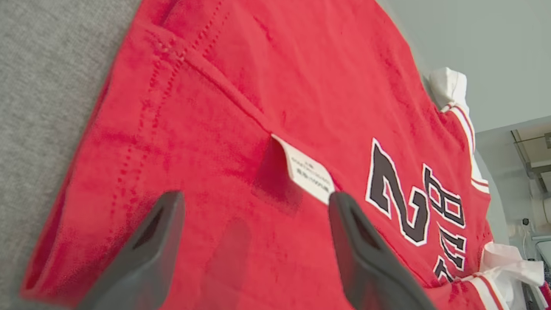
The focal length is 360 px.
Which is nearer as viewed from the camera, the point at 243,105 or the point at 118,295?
the point at 118,295

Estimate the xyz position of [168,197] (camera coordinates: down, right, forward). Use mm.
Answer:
(12, -30, 99)

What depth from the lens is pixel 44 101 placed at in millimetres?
93

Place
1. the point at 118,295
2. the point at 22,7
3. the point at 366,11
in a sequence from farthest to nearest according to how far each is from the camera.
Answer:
the point at 366,11 > the point at 22,7 > the point at 118,295

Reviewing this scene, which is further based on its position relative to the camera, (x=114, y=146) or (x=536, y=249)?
(x=536, y=249)

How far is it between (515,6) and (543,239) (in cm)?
284.2

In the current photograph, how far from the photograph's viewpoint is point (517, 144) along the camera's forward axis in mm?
3421

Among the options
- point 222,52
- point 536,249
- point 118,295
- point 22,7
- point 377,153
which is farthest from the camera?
point 536,249

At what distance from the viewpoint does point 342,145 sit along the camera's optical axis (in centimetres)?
19.5

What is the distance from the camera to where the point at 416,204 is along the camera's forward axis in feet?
0.826

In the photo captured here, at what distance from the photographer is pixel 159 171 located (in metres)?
0.112

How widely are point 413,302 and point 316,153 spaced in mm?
110

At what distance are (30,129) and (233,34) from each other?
8.0 cm

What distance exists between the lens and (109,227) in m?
0.098

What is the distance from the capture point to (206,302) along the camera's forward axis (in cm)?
11.8

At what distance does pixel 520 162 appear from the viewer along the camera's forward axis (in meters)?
3.574

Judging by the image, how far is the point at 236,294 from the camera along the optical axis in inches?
4.94

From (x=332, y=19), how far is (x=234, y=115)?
0.115 metres

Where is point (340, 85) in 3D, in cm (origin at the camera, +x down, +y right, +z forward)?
(-3.9, 3.6, 20.8)

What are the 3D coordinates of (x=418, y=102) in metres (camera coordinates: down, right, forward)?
(-0.040, 0.110, 0.291)

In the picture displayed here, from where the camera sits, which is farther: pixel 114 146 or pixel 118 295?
pixel 114 146

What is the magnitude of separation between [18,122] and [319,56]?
0.484 feet

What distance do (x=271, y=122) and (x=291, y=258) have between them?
0.057 metres
